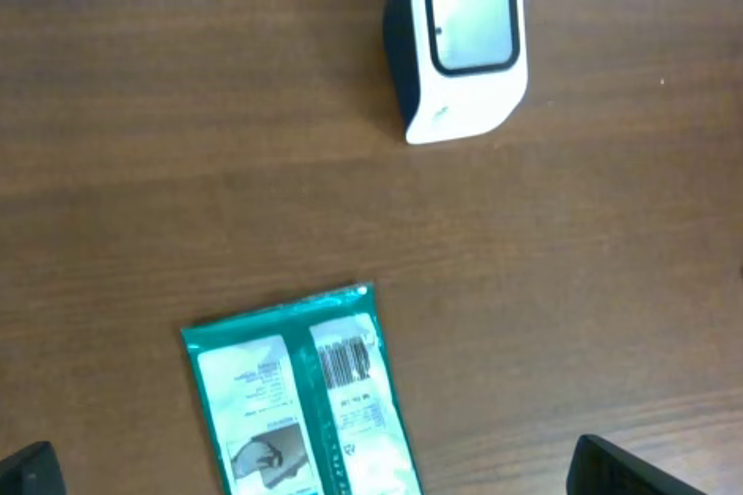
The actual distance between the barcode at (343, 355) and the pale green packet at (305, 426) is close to 5.7cm.
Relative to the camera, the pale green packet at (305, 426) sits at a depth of 35.5cm.
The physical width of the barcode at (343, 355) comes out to 3.4cm.
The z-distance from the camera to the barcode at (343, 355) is 37.2cm.
